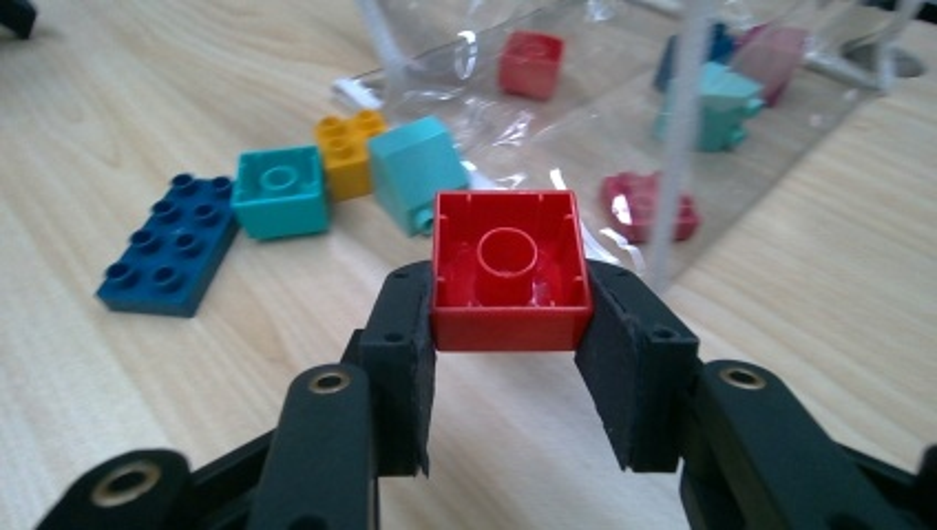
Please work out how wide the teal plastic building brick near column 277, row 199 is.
1.3 inches
